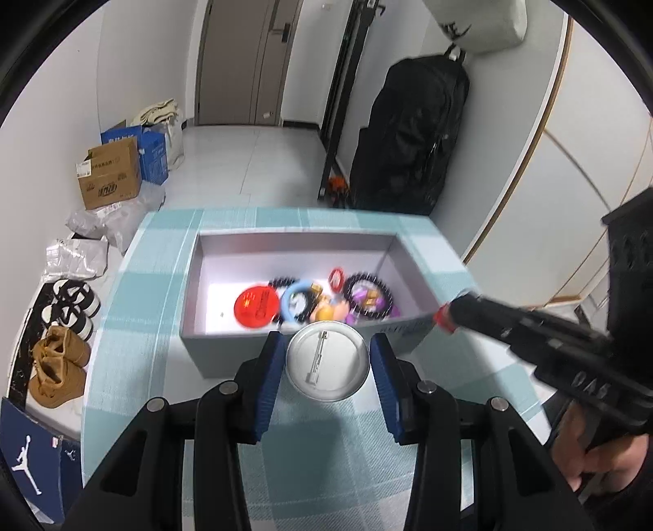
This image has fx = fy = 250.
- distance from camera to the point at (175, 172)? Reply in plain English.
- The point at (175, 172) lies at roughly 1178 mm from the camera.
- Which is nearer in depth, the point at (434, 427) or the point at (443, 202)? Reply in plain English.
- In this photo, of the point at (434, 427) and the point at (443, 202), the one closer to the camera is the point at (434, 427).
- Looking at this photo, would you say the point at (258, 276) is nearer to the camera than the point at (352, 110)? Write 1 for yes and 0 for no.
- 1
- From the point at (434, 427), how far is the point at (175, 172)? Reply in plain English.
- Measured point to point, the point at (434, 427) and the point at (175, 172) are 1582 mm apart.
- Work out how far the point at (417, 108) is from the camera's viewpoint. Reply in plain English.
- The picture puts the point at (417, 108) at a depth of 379 mm.
- Could you check if the point at (262, 90) is closer to the camera than 3000 mm? Write 1 for yes and 0 for no.
- 1
- how far away is the point at (258, 276) from the point at (417, 108)
Reply in plain English.
- The Euclidean distance from the point at (417, 108) to the point at (258, 276) measures 429 mm.
